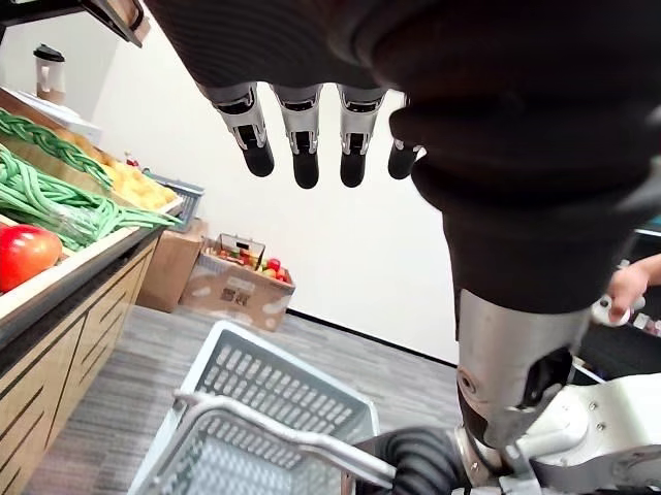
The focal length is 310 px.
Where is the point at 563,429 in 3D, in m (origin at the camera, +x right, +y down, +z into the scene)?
(0.175, 0.135, 0.244)

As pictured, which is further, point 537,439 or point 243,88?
point 537,439

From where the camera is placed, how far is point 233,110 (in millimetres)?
119

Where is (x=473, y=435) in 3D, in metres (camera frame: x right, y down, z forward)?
(0.084, 0.112, 0.197)

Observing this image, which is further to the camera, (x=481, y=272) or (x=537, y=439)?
(x=537, y=439)

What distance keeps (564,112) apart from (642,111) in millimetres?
21

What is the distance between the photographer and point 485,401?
0.15m

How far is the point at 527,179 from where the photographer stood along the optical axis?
0.07 meters

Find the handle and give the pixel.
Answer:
[280,428]

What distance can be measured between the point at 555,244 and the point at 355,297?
2.09 meters

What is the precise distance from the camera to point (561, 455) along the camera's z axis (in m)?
0.24

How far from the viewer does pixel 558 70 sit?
0.157 feet

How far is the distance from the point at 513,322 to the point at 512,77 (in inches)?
3.51

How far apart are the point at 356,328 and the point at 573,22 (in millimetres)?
2236

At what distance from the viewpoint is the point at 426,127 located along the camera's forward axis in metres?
0.07

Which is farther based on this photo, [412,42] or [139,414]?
[139,414]

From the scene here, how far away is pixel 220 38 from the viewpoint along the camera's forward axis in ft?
0.24

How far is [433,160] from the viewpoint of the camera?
0.296ft
